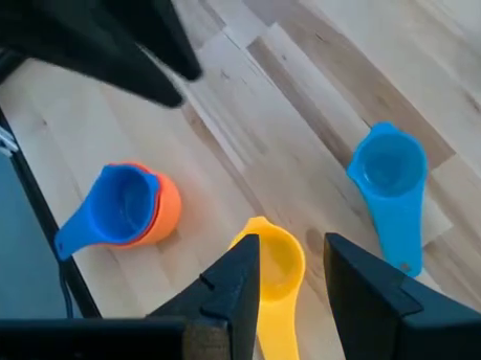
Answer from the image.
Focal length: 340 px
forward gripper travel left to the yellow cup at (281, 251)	17.9 cm
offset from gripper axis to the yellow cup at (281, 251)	right by 0.5 cm; down by 10.9 cm
